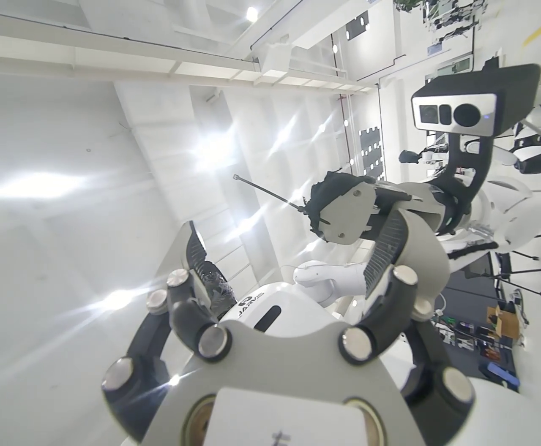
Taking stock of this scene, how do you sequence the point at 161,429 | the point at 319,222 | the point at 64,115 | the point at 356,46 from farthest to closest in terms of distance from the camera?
the point at 356,46, the point at 64,115, the point at 319,222, the point at 161,429

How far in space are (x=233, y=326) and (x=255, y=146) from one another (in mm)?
4030

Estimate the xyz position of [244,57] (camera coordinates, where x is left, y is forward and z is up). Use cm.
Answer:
(60.9, 271.4, 218.8)

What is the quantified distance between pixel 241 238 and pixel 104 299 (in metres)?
2.024

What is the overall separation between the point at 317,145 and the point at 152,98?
408.2 centimetres

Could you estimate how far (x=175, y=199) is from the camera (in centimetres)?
261.3

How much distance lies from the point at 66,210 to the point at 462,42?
770.1cm

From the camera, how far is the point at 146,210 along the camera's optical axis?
2591 millimetres

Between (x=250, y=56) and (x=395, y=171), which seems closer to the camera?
(x=250, y=56)

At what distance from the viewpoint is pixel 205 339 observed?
6.1 cm

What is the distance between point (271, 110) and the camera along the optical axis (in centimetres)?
410.7

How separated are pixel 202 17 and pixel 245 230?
3558 millimetres

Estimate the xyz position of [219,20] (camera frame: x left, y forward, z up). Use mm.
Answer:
(1119, 3123, 3115)

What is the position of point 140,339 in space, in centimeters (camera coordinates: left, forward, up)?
(5.6, 7.3, -5.1)

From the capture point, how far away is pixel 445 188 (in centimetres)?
19.5

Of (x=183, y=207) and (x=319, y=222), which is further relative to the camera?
(x=183, y=207)

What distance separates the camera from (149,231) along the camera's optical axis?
8.593ft

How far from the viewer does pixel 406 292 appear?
7.2 centimetres

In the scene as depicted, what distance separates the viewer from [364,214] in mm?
165

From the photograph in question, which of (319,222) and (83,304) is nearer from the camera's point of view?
(319,222)

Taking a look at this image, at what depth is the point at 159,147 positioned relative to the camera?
245.2 centimetres

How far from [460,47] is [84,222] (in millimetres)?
7728

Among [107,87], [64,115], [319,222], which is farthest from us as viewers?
[107,87]
